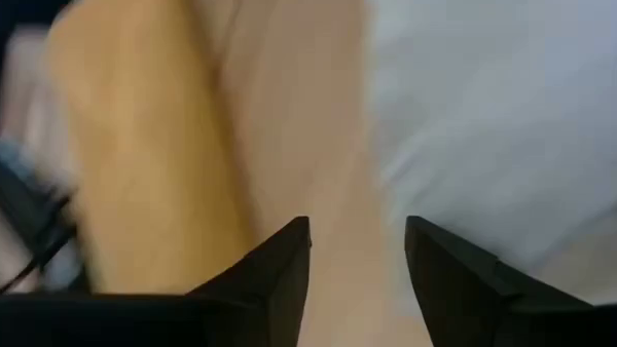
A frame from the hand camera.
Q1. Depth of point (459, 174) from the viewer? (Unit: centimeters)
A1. Roughly 14.9 centimeters from the viewpoint.

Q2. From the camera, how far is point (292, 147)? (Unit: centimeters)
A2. I'd estimate 20.0 centimeters.

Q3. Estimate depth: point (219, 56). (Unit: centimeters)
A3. About 23.5 centimeters from the camera.

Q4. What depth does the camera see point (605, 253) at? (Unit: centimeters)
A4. Point (605, 253) sits about 12.1 centimeters away.

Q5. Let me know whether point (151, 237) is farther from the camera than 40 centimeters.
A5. No.

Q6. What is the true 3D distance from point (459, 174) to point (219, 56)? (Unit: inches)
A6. About 7.0 inches, straight-line.

